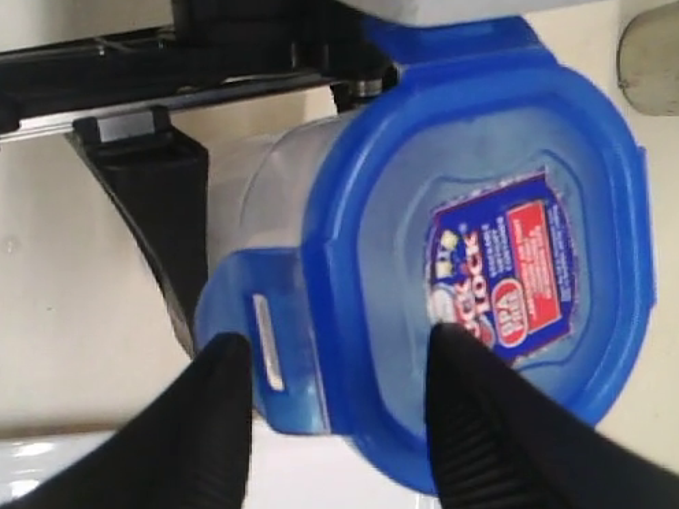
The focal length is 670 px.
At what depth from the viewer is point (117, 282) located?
269 mm

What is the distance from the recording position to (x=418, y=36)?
12.6cm

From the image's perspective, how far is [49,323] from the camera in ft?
0.848

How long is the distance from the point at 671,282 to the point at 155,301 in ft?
1.078

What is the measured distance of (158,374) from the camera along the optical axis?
0.923ft

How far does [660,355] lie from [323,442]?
0.244 m

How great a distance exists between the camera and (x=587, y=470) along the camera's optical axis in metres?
0.072

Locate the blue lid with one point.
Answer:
(490, 249)

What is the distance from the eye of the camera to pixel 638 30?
1.283 feet

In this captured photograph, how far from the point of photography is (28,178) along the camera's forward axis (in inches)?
9.74

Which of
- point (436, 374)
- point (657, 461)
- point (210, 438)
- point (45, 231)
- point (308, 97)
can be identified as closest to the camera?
point (210, 438)

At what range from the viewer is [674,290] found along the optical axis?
1.452 ft

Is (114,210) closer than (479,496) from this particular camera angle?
No

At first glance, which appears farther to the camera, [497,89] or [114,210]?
[114,210]

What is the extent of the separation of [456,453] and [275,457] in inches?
8.80

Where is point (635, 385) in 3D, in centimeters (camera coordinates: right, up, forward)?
(18.3, -8.1, 43.5)

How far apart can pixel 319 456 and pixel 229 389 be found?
23.6cm

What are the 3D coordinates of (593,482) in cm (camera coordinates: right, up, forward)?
(2.5, -2.2, 7.0)
